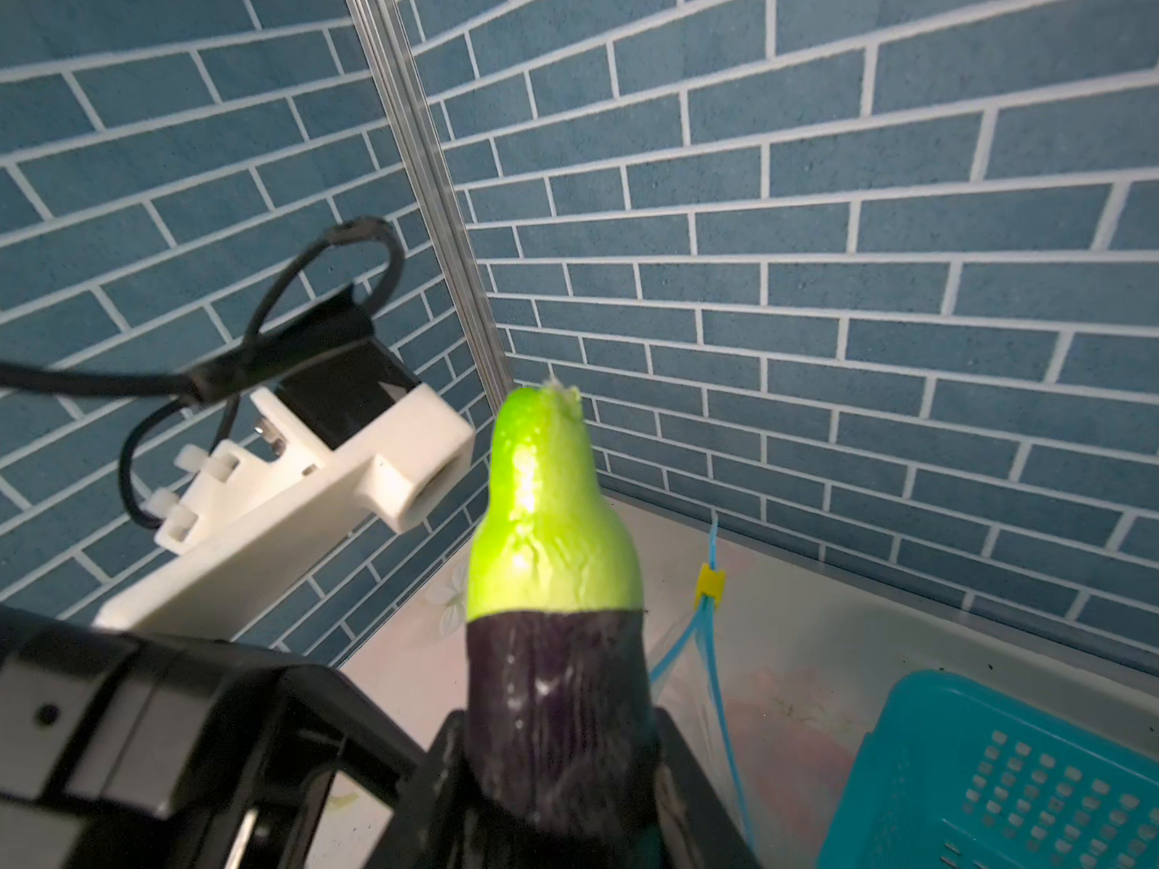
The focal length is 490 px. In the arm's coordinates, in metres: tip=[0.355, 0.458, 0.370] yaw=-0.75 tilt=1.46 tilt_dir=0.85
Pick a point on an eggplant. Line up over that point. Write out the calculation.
Eggplant: at (555, 678)
Where the gripper would land: (547, 735)
Gap right in the image ≈ 0.008 m
Gap up in the image ≈ -0.007 m, ignoring height (the point only appears above the landing spot because of the viewpoint)
Image right, in the arm's axes = (cos(yaw), sin(yaw)) = (cos(-0.75), sin(-0.75)) = (0.732, -0.682)
Image up, in the arm's axes = (-sin(yaw), cos(yaw)) = (0.682, 0.732)
Move = gap right · image right + gap up · image up = 0.008 · (0.732, -0.682) + (-0.007) · (0.682, 0.732) = (0.001, -0.011) m
Target = tip + move = (0.355, 0.458) + (0.001, -0.011) = (0.356, 0.447) m
Distance to move = √(0.001² + (-0.011)²) = 0.011 m
Already lined up (within 0.02 m)? 0.011 < 0.02, so yes
